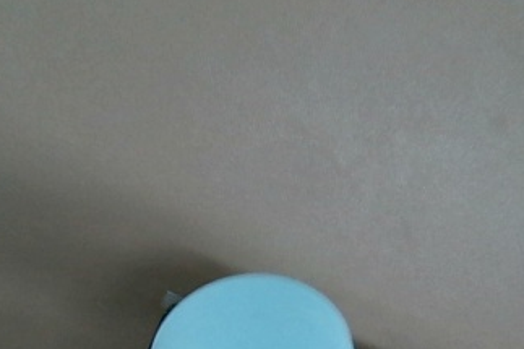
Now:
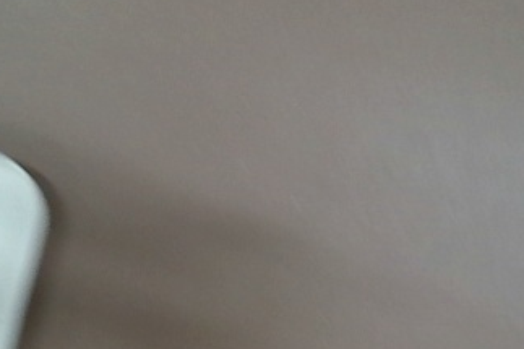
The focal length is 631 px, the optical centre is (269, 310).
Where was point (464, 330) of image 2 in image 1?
[266, 163]
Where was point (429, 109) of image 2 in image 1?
out of view
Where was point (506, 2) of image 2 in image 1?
out of view
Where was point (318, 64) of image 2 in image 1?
out of view
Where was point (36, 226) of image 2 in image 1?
out of view
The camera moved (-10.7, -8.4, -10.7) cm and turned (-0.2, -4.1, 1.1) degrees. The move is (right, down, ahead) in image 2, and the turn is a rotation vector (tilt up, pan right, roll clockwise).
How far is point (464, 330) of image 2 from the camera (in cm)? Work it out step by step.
Same point in image 1: (266, 163)
Lens distortion: small
With the camera's turn undone = (266, 163) rotated by (0.2, 4.1, -1.1) degrees = (308, 160)
Disparity in y = 160 - 330 = -170 px
Pixels from centre = 160 - 310 = -150 px
Depth = (focal length * move down - pixels from centre * move ahead) / disparity = (631 * (-8.4) - (-150) * (-10.7)) / (-170) = (-5300.4 - 1605) / (-170) = -6905.4 / (-170) = 40.6 cm
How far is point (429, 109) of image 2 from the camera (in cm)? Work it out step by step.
Same point in image 1: out of view, so can't triangulate
Depth by eye ≈ 37.6 cm
